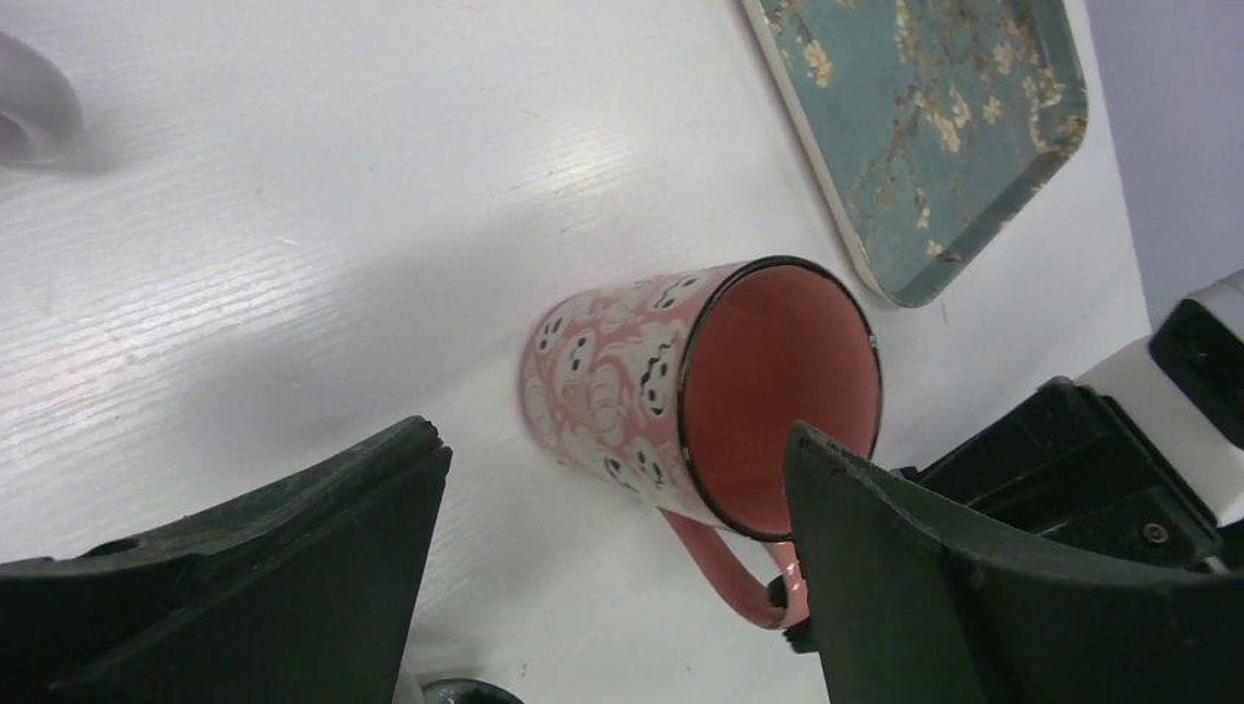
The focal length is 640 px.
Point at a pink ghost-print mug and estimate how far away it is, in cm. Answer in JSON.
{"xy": [679, 363], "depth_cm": 17.1}
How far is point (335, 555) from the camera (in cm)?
9.6
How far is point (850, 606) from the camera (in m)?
0.102
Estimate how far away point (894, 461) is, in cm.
40.3
